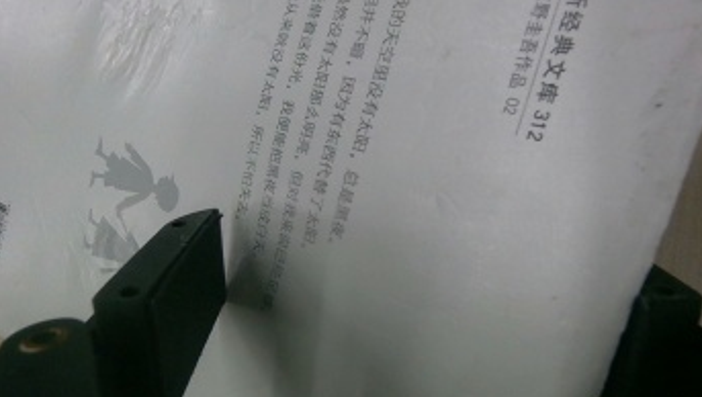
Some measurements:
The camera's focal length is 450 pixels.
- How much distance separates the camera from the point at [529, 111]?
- Approximately 6.9 centimetres.
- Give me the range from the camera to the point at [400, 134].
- I'd estimate 7.9 centimetres.
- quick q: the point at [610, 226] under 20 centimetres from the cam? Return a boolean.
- true
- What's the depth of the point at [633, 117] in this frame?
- About 6.3 centimetres.
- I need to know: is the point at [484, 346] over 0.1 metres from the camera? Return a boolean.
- false
